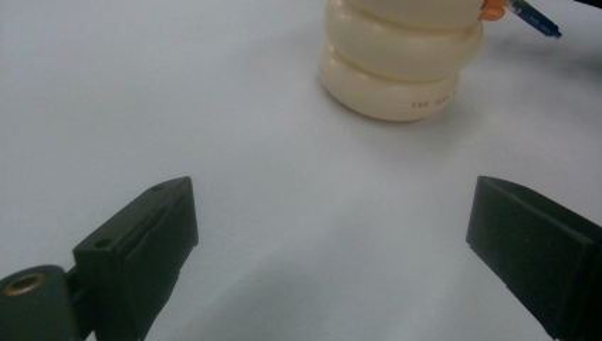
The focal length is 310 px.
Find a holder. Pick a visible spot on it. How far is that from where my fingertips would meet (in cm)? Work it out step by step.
Where the fingertips would meet: pixel (327, 191), depth ≈ 11.4 cm
Holder: pixel (398, 64), depth ≈ 17.8 cm
Forward = object depth - fingertip depth = 17.8 - 11.4 = 6.4 cm
Right of the fingertips ≈ 4.6 cm
Down from the fingertips ≈ -6.9 cm
Distance = sqrt(forward^2 + right^2 + down^2) = sqrt(6.4^2 + 4.6^2 + (-6.9)^2) = 10.5 cm
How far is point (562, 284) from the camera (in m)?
0.063
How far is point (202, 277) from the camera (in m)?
0.135
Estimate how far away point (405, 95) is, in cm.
19.2
